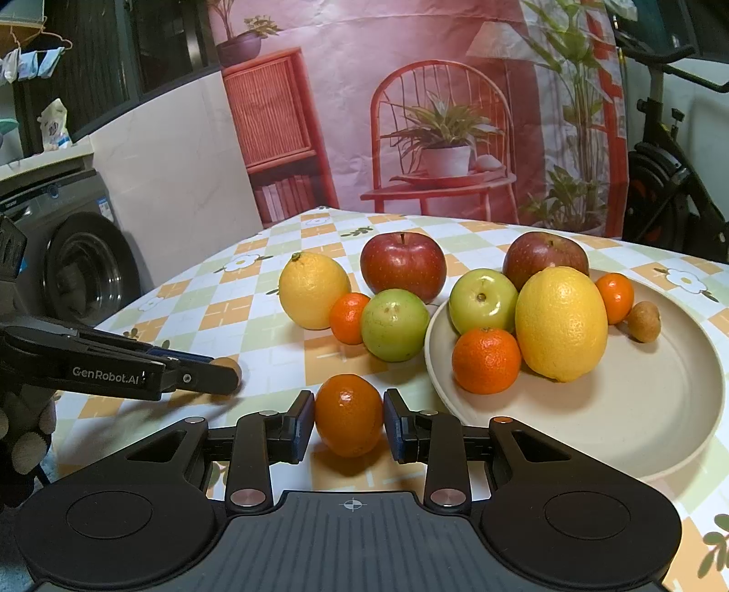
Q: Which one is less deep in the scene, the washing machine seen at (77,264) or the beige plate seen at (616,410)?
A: beige plate
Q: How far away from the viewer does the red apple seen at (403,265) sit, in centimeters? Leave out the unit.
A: 24.3
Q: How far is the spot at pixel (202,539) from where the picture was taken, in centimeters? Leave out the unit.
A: 4.2
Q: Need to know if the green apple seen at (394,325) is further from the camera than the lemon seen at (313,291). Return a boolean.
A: False
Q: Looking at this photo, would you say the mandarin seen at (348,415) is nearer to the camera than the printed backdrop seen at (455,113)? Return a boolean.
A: True
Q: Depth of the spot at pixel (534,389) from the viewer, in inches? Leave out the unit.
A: 6.6
